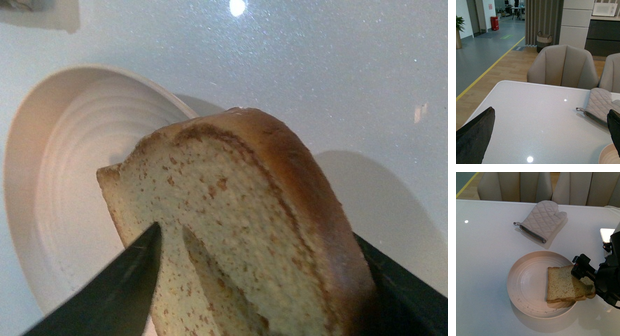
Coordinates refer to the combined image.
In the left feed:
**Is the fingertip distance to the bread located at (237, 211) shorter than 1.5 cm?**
No

